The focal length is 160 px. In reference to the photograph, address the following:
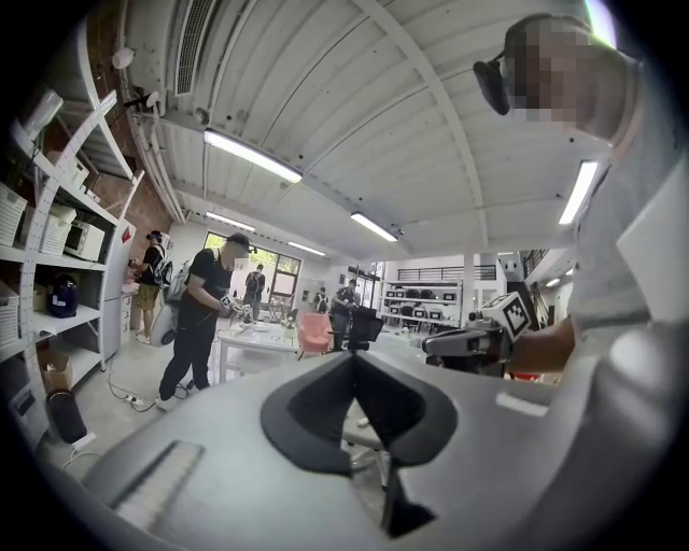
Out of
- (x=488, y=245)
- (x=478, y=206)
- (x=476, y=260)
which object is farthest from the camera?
(x=476, y=260)

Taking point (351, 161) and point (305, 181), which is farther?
point (305, 181)

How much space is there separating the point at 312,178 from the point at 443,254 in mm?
3474

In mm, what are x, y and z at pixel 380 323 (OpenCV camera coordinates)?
(465, 744, 2266)

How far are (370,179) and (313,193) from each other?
0.89 m

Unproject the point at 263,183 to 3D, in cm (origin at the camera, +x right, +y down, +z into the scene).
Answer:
(-148.8, -155.5, 241.7)

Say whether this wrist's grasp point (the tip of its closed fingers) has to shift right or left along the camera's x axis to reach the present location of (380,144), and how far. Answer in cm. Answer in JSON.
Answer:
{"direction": "right", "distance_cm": 35.6}

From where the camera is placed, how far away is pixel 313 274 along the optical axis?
480.8 centimetres

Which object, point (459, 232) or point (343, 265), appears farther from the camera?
point (343, 265)

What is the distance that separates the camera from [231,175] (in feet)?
7.22

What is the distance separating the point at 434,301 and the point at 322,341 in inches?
95.70

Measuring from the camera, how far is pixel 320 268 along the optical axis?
491.3cm

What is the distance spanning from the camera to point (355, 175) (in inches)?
83.25

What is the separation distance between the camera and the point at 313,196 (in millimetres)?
2720

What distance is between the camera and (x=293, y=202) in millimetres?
2984

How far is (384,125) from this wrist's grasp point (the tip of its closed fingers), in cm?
199.5

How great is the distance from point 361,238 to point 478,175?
119.53 inches

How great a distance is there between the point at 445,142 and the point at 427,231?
87.30 inches

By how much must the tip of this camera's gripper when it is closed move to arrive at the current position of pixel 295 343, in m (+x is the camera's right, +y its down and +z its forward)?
(-0.434, 0.521, 1.089)

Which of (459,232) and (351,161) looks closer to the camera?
(351,161)

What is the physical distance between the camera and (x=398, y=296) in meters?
3.97

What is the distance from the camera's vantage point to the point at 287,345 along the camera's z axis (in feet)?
3.67

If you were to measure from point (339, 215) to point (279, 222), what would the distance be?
163.3 centimetres

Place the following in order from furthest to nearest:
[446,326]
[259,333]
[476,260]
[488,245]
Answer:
[476,260] > [488,245] > [446,326] > [259,333]

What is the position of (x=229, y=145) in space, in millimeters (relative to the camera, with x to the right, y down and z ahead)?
(-1258, -1345, 1212)

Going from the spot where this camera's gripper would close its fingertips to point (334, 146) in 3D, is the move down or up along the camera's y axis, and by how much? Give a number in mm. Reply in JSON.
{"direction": "up", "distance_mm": 1559}

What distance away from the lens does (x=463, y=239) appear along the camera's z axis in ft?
10.77
